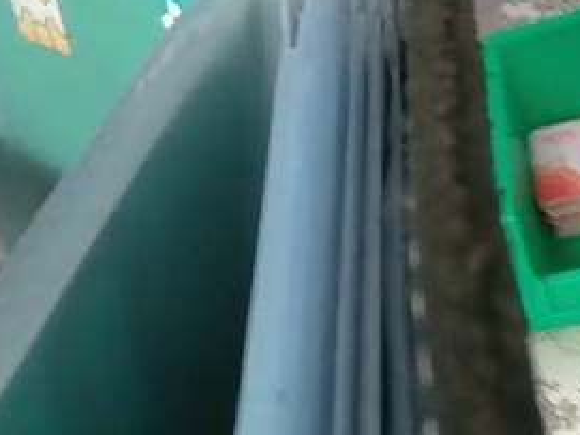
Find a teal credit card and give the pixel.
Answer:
[20, 1]

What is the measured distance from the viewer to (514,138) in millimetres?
523

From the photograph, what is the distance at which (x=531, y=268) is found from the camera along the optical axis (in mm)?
481

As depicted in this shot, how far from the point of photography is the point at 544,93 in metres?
0.56

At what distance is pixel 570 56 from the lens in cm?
54.2

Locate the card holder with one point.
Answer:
(469, 161)

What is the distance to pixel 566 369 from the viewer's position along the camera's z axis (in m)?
0.49
